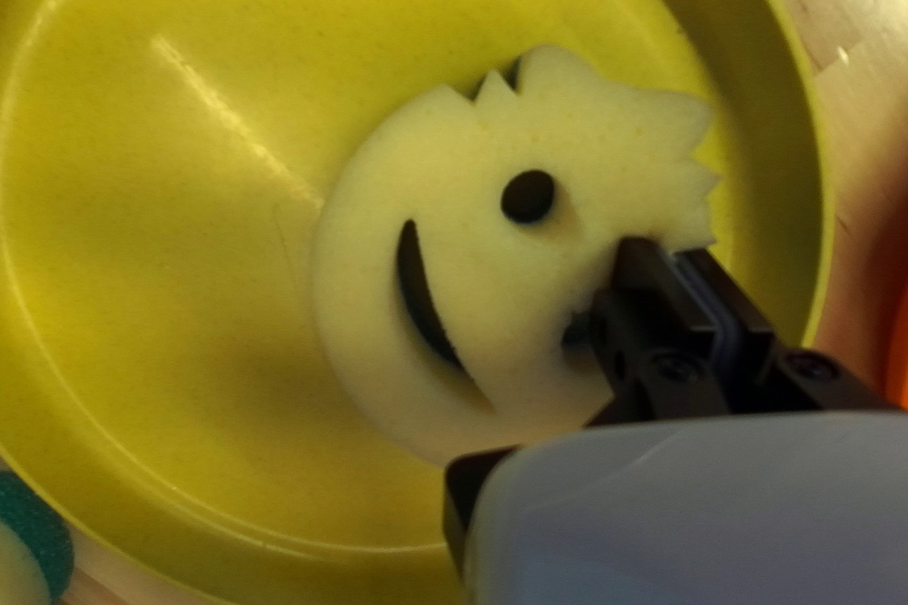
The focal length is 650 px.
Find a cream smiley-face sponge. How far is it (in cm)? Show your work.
Location: (459, 166)
Opposite edges: (381, 428), (610, 80)
Apparent size = √((610 - 381)² + (428 - 80)²) = 417 px
Physical size ≈ 10.6 cm
Distance = focal length × physical size / apparent size = 650 × 10.6 / 417 = 16.5 cm
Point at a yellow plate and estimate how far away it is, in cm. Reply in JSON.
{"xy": [119, 251], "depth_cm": 20.0}
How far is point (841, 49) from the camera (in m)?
0.171
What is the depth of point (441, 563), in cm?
23.6
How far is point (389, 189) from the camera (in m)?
0.162
